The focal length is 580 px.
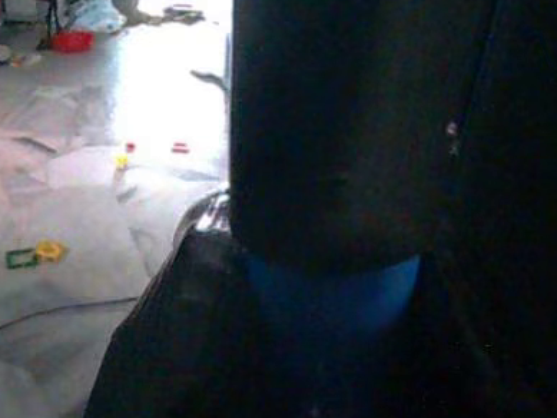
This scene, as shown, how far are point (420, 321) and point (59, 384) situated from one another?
1141mm

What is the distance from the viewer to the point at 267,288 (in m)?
0.071

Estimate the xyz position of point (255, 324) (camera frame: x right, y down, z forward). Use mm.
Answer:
(-3, 14, 72)

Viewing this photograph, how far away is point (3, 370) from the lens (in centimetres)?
109.8

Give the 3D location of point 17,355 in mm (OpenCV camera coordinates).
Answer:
(-505, 284, 1131)

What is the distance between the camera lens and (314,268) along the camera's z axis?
68mm

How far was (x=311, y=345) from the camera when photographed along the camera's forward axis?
7.2cm

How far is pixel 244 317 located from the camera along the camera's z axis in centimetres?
6.9

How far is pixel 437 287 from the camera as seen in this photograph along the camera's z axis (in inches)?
2.63

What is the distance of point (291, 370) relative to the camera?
0.075 meters

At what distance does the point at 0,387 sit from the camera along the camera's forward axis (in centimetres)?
106.1

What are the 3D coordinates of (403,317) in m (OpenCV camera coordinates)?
(0.015, 0.013, 0.070)

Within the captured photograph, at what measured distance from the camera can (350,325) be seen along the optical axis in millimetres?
70
